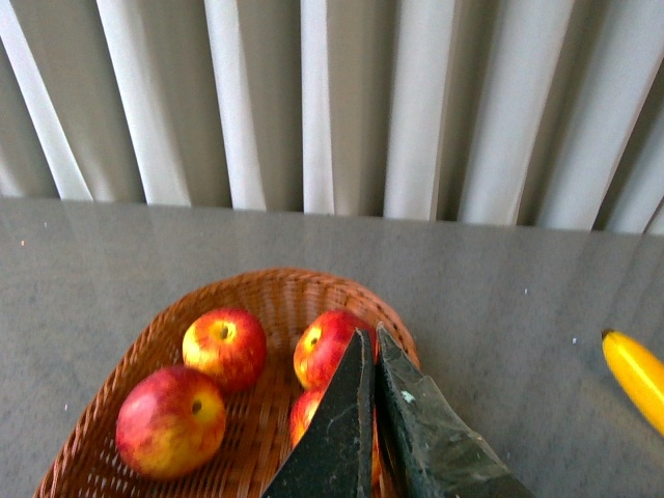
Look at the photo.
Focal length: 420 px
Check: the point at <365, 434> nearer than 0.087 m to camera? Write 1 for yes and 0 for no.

1

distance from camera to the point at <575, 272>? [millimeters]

564 mm.

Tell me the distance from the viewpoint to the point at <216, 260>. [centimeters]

Around 57.6 cm.

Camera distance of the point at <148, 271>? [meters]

Depth: 0.554 m.

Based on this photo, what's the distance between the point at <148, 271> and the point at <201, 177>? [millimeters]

Looks like 213 mm.

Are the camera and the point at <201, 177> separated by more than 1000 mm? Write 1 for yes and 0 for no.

0

